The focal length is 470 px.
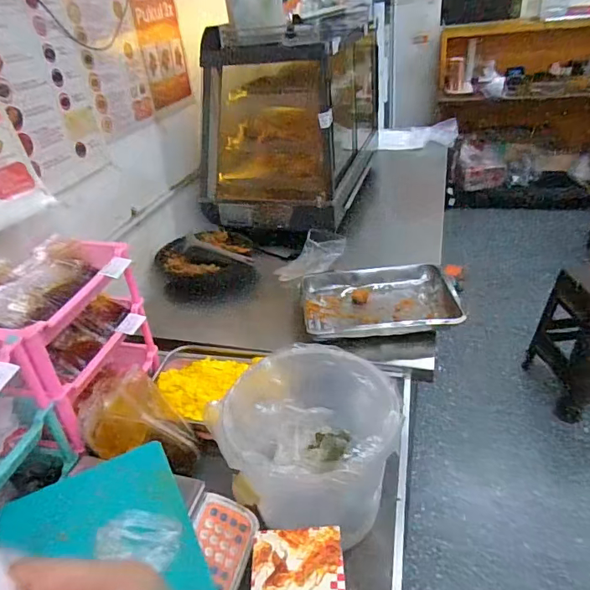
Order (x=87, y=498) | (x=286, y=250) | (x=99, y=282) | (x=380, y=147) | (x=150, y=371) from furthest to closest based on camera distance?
(x=380, y=147) > (x=286, y=250) > (x=150, y=371) > (x=99, y=282) > (x=87, y=498)

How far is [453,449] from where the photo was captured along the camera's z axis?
199.6 cm

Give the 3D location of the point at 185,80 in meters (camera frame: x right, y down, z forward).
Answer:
(-0.363, -0.711, 1.563)

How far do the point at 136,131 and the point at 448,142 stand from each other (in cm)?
148.2

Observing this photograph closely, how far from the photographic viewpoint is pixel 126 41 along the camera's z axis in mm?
1273

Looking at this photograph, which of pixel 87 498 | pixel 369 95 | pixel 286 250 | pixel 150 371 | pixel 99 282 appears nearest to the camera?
pixel 87 498

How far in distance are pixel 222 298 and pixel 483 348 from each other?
5.190 feet

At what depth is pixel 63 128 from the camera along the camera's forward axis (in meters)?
1.08

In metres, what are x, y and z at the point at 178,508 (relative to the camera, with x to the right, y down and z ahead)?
(-0.171, 0.312, 0.689)

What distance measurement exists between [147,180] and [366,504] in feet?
3.62

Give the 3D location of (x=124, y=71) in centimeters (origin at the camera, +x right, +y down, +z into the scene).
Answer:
(-46.4, -60.7, 128.0)

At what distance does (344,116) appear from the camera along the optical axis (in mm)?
1683

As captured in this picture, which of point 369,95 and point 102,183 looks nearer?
point 102,183

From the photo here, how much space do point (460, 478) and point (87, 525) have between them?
1617mm

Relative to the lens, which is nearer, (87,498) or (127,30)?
(87,498)

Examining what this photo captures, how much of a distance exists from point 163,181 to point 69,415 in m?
0.92

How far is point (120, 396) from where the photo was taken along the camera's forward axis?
0.84 metres

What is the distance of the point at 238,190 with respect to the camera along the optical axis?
157.2cm

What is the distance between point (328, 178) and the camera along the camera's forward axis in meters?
1.45

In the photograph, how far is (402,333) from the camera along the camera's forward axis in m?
1.08

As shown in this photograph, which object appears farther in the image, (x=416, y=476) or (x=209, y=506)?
(x=416, y=476)

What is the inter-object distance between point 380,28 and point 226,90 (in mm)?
1293

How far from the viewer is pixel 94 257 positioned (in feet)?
3.10
